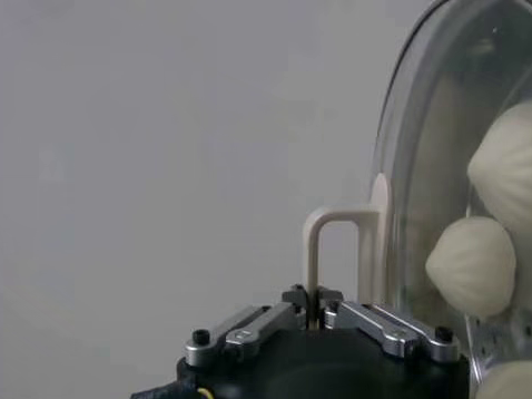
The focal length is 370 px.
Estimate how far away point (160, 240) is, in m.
0.54
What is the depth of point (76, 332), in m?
0.55
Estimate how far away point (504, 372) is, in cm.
21.7
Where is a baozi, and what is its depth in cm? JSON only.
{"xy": [470, 266], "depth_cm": 26.4}
